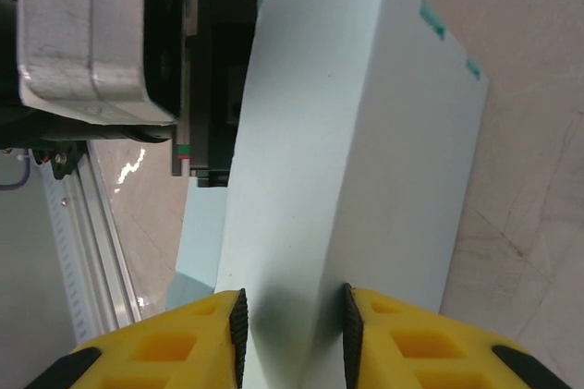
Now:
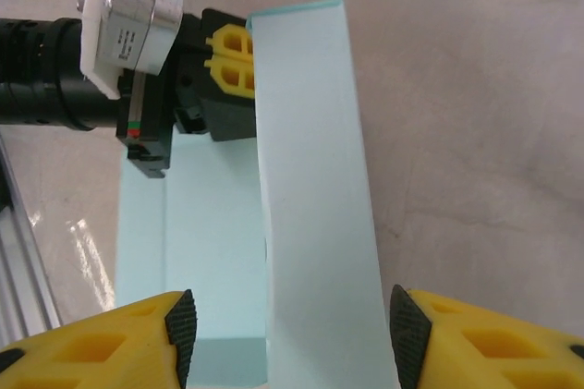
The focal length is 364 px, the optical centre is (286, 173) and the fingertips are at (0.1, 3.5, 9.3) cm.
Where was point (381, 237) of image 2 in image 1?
[493, 252]
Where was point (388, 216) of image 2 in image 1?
[508, 222]
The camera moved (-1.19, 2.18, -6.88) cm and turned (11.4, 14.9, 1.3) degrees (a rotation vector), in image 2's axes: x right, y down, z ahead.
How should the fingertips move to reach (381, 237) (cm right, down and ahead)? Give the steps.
Same point in image 1: (493, 252)
Lens distortion: small
Without the rotation = (493, 252) rotated by (-11.4, -14.9, -1.3) degrees = (392, 316)
Parallax in y = 316 − 237 = 79 px
Pixels from centre = 316 − 173 = 143 px
Depth = (focal length × move down − pixels from centre × move ahead) / parallax = (364 × 2.18 − 143 × (-6.88)) / 79 = (793.52 − (-983.84)) / 79 = 1777.36 / 79 = 22.5 cm
Right of the camera = (x − centre x) × depth / focal length = (381 − 286) × 22.5 / 364 = 5.9 cm
Down from the camera = (y − centre y) × depth / focal length = (237 − 173) × 22.5 / 364 = 4.0 cm
Offset = (right, down, depth) − fingertips = (5.9, 4.0, 22.5) − (0.1, 3.5, 9.3) = (5.8, 0.5, 13.2) cm
Is that point where the fingertips would close? no
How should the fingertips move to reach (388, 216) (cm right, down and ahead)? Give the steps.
Same point in image 1: (508, 222)
Lens distortion: small
Without the rotation = (508, 222) rotated by (-11.4, -14.9, -1.3) degrees = (402, 285)
Parallax in y = 285 − 216 = 69 px
Pixels from centre = 285 − 173 = 112 px
Depth = (focal length × move down − pixels from centre × move ahead) / parallax = (364 × 2.18 − 112 × (-6.88)) / 69 = (793.52 − (-770.56)) / 69 = 1564.08 / 69 = 22.7 cm
Right of the camera = (x − centre x) × depth / focal length = (388 − 286) × 22.7 / 364 = 6.4 cm
Down from the camera = (y − centre y) × depth / focal length = (216 − 173) × 22.7 / 364 = 2.7 cm
Offset = (right, down, depth) − fingertips = (6.4, 2.7, 22.7) − (0.1, 3.5, 9.3) = (6.3, -0.8, 13.4) cm
Is that point where the fingertips would close? no
